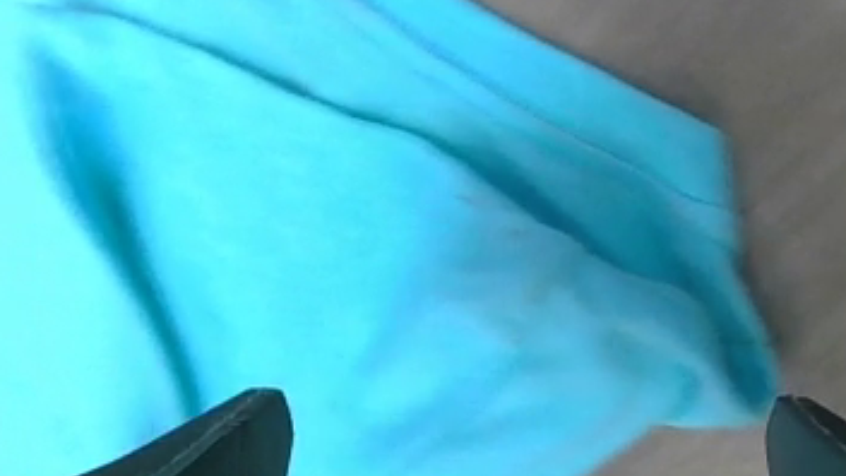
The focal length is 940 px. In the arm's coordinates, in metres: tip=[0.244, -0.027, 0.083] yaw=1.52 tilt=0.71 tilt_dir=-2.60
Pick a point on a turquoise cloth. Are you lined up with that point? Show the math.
Turquoise cloth: pixel (138, 143)
Where the gripper would land if it went straight down: (641, 312)
Gap right in the picture ≈ -0.158 m
Gap up in the picture ≈ 0.022 m
Picture right, in the arm's axes = (cos(yaw), sin(yaw)) = (cos(1.52), sin(1.52)) = (0.051, 0.999)
Picture up, in the arm's axes = (-sin(yaw), cos(yaw)) = (-0.999, 0.051)
Move = gap right × picture right + gap up × picture up = -0.158 × (0.051, 0.999) + 0.022 × (-0.999, 0.051) = (-0.030, -0.157) m
New position = tip + move = (0.244, -0.027) + (-0.030, -0.157) = (0.214, -0.184) m
Length of the move = √((-0.030)² + (-0.157)²) = 0.160 m
Lined up (within 0.02 m)? 0.160 ≥ 0.02, so no
